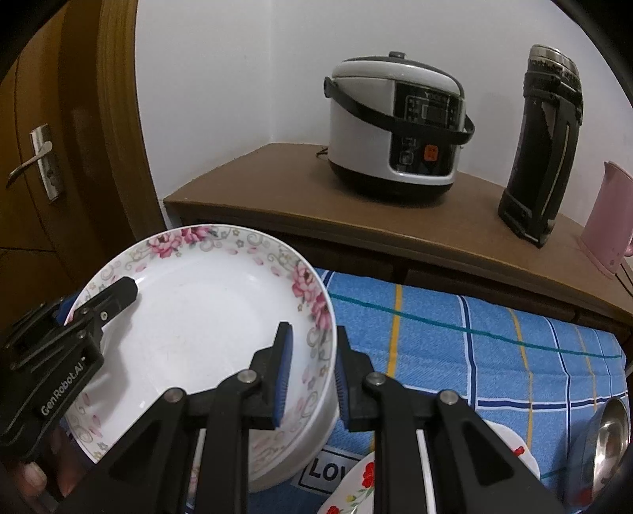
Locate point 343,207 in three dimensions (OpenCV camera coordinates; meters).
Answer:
(0.044, -0.081, 0.303)

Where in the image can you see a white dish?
(292, 455)

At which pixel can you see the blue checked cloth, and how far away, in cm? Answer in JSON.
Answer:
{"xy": [474, 336], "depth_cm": 19.9}

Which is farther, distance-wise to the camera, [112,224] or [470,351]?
[112,224]

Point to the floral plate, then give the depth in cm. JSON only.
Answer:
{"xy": [198, 316], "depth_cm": 14.6}

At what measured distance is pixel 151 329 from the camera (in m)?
0.137

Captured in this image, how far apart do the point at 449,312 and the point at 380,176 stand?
0.185m

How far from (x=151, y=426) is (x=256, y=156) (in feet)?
1.809

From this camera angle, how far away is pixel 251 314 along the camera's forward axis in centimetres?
14.7

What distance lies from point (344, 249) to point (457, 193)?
27.3 centimetres

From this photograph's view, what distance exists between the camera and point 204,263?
168 millimetres

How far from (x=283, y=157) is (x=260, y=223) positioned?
264 millimetres

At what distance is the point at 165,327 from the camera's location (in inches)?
5.48

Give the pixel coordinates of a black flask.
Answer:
(541, 138)

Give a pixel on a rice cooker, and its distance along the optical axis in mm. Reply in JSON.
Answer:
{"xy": [395, 127], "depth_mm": 235}

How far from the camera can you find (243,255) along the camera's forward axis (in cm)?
16.9

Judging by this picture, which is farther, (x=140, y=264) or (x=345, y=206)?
(x=345, y=206)

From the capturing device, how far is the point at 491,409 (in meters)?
0.140

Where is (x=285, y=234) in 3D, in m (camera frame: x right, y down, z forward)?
(-0.031, -0.047, 0.310)

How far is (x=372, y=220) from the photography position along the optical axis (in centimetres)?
27.8

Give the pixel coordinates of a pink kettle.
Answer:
[609, 218]

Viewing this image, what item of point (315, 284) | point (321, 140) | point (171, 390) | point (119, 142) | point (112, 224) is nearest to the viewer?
point (171, 390)

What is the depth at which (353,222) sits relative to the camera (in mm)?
274
